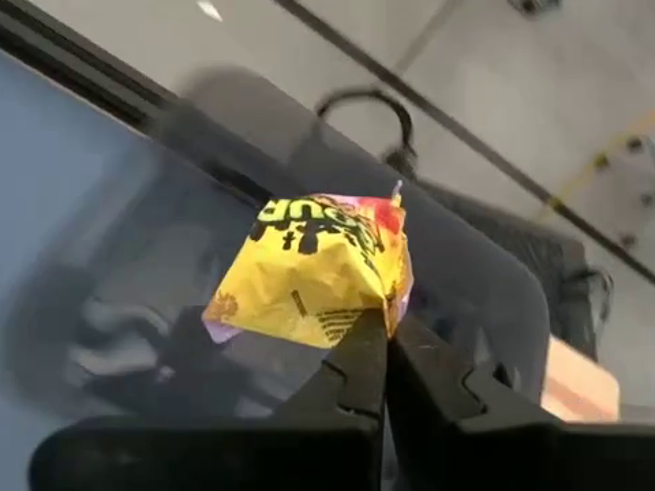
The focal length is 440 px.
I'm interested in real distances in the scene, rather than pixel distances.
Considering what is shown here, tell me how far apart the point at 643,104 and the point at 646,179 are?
53.0 centimetres

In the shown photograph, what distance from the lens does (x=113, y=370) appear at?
19.6 centimetres

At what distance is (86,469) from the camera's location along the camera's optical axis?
36 mm

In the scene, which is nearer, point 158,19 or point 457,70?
point 158,19

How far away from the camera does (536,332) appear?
0.23 meters

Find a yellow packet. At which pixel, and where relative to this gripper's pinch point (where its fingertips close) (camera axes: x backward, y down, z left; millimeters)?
(317, 266), offset (4, -14, 17)

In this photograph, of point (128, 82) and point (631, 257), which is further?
point (631, 257)

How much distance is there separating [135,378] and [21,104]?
0.462ft

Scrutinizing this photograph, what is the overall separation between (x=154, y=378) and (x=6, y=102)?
147 mm

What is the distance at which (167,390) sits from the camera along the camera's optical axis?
7.95 inches

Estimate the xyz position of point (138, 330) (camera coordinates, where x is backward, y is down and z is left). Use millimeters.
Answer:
(-205, 39, 86)

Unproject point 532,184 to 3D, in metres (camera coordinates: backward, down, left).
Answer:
(-1.727, -0.241, -0.817)

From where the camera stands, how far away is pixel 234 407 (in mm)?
212

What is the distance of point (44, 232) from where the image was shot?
7.92 inches

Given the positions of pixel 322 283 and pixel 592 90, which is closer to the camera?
pixel 322 283

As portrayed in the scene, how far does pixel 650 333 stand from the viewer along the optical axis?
5.943 feet

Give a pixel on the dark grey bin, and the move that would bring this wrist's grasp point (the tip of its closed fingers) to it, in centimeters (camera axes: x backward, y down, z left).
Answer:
(112, 314), offset (-9.4, 1.2, 11.2)

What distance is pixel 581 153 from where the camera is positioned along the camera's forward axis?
194.0 cm

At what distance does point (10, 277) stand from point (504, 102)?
6.324ft
